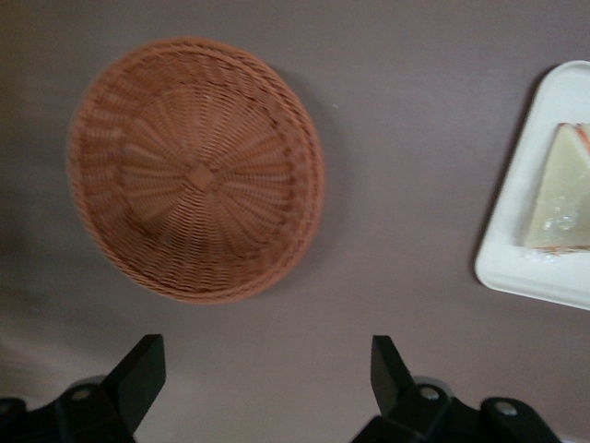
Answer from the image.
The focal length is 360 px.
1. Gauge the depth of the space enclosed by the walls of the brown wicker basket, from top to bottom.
roughly 0.044 m
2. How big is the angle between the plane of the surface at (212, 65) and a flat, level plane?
roughly 59°
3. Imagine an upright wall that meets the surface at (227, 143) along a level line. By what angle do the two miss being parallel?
roughly 88°
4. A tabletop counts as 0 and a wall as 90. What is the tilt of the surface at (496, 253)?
roughly 1°
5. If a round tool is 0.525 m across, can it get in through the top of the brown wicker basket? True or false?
false
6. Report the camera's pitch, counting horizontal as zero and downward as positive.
roughly 75°
